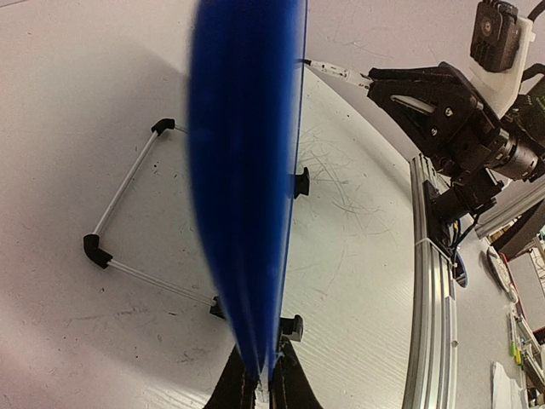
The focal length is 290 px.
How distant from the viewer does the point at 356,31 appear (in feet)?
1.795

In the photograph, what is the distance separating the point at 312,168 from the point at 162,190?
0.210 meters

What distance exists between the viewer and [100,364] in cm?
13.8

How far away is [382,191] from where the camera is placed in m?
0.464

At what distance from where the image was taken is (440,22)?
462mm

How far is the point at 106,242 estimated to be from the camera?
18.4 centimetres

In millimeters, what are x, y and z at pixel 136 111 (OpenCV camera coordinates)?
(-130, -89, 265)

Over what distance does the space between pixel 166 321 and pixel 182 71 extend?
30.4 centimetres

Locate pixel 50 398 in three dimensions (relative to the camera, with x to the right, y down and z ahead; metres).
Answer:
(-0.125, 0.116, 0.108)

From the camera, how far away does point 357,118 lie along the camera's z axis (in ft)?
1.955

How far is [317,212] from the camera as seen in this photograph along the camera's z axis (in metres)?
0.333

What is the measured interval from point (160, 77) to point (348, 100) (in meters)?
0.454

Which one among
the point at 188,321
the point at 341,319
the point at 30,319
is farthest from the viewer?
the point at 341,319

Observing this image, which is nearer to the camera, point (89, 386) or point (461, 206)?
point (89, 386)

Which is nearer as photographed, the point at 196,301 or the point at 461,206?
the point at 196,301

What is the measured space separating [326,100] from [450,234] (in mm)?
365

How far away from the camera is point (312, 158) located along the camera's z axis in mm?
394
